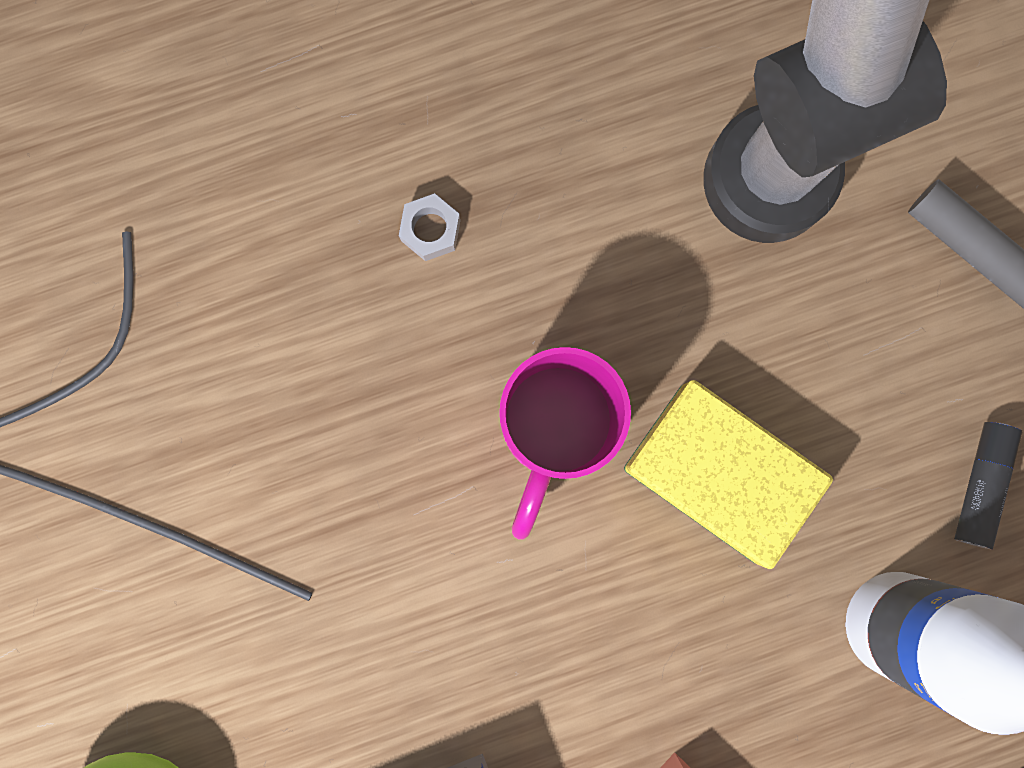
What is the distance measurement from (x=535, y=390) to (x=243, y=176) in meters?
0.215

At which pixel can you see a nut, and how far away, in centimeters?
(421, 210), 65.1 centimeters

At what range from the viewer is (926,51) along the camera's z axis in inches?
18.78

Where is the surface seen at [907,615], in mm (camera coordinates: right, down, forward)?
(197, 115, 561)

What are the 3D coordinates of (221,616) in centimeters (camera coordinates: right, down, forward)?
(-16.7, 13.4, 64.8)

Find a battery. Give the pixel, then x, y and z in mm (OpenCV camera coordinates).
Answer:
(988, 484), at (268, 57, 633)

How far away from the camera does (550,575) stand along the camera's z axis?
0.650m

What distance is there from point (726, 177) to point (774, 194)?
0.103ft

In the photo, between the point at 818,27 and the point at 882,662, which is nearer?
the point at 818,27

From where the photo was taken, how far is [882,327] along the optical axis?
2.166ft

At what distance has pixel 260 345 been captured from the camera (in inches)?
25.96

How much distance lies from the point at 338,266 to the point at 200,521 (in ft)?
0.553

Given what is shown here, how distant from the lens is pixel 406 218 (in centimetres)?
64.8

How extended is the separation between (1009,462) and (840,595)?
4.75 inches

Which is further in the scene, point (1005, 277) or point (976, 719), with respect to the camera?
point (1005, 277)

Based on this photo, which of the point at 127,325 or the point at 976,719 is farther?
the point at 127,325

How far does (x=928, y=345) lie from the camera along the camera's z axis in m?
0.659

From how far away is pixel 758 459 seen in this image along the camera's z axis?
618 mm

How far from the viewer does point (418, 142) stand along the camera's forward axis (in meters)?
0.668
